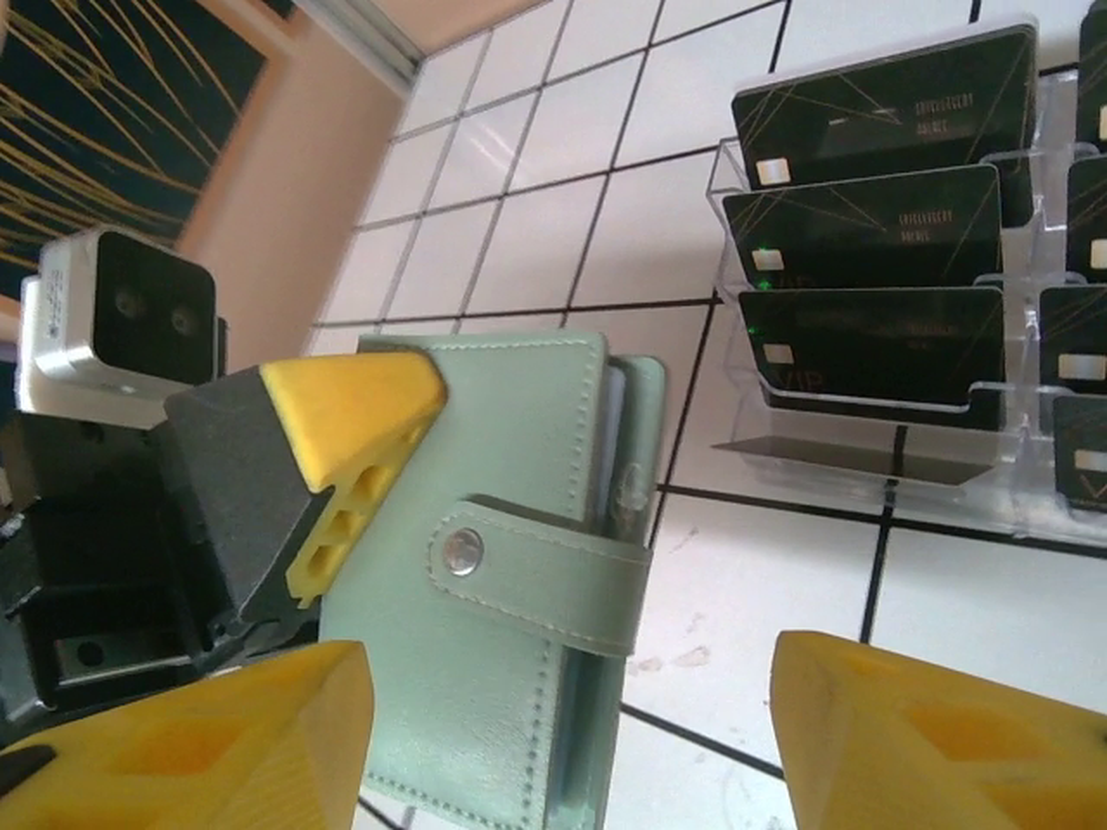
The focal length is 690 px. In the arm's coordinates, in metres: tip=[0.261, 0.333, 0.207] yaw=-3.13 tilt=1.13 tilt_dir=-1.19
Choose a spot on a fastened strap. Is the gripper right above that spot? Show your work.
Fastened strap: pixel (537, 580)
Going straight down, the gripper lands at: (929, 758)
Error right in the picture ≈ -0.028 m
Error up in the picture ≈ 0.025 m
Picture right, in the arm's axes = (cos(yaw), sin(yaw)) = (cos(-3.13), sin(-3.13)) = (-1.000, -0.012)
Picture up, in the arm's axes = (-sin(yaw), cos(yaw)) = (0.012, -1.000)
Move = error right × picture right + error up × picture up = -0.028 × (-1.000, -0.012) + 0.025 × (0.012, -1.000) = (0.028, -0.025) m
Goal = tip + move = (0.261, 0.333) + (0.028, -0.025) = (0.289, 0.308) m
Length of the move = √(0.028² + (-0.025)²) = 0.038 m
Lined up (within 0.02 m)? 0.038 ≥ 0.02, so no
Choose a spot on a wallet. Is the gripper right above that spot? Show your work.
Wallet: pixel (502, 502)
Going straight down, the gripper lands at: (929, 758)
Error right in the picture ≈ -0.035 m
Error up in the picture ≈ 0.043 m
Picture right, in the arm's axes = (cos(yaw), sin(yaw)) = (cos(-3.13), sin(-3.13)) = (-1.000, -0.012)
Picture up, in the arm's axes = (-sin(yaw), cos(yaw)) = (0.012, -1.000)
Move = error right × picture right + error up × picture up = -0.035 × (-1.000, -0.012) + 0.043 × (0.012, -1.000) = (0.036, -0.043) m
Goal = tip + move = (0.261, 0.333) + (0.036, -0.043) = (0.297, 0.290) m
Length of the move = √(0.036² + (-0.043)²) = 0.056 m
Lined up (within 0.02 m)? 0.056 ≥ 0.02, so no
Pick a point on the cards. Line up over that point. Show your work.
Cards: pixel (865, 208)
Going straight down, the gripper lands at: (929, 758)
Error right in the picture ≈ 0.044 m (as if seen from straight overhead; perspective puts the point's pixel left of the landing spot)
Error up in the picture ≈ 0.149 m
Picture right, in the arm's axes = (cos(yaw), sin(yaw)) = (cos(-3.13), sin(-3.13)) = (-1.000, -0.012)
Picture up, in the arm's axes = (-sin(yaw), cos(yaw)) = (0.012, -1.000)
Move = error right × picture right + error up × picture up = 0.044 × (-1.000, -0.012) + 0.149 × (0.012, -1.000) = (-0.042, -0.150) m
Goal = tip + move = (0.261, 0.333) + (-0.042, -0.150) = (0.219, 0.183) m
Length of the move = √((-0.042)² + (-0.150)²) = 0.156 m
Lined up before the move (within 0.02 m)? 0.156 ≥ 0.02, so no
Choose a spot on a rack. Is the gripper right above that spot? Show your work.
Rack: pixel (831, 453)
Going straight down, the gripper lands at: (929, 758)
Error right in the picture ≈ -0.007 m
Error up in the picture ≈ 0.113 m
Picture right, in the arm's axes = (cos(yaw), sin(yaw)) = (cos(-3.13), sin(-3.13)) = (-1.000, -0.012)
Picture up, in the arm's axes = (-sin(yaw), cos(yaw)) = (0.012, -1.000)
Move = error right × picture right + error up × picture up = -0.007 × (-1.000, -0.012) + 0.113 × (0.012, -1.000) = (0.008, -0.113) m
Goal = tip + move = (0.261, 0.333) + (0.008, -0.113) = (0.269, 0.220) m
Length of the move = √(0.008² + (-0.113)²) = 0.113 m
Lined up (within 0.02 m)? 0.113 ≥ 0.02, so no
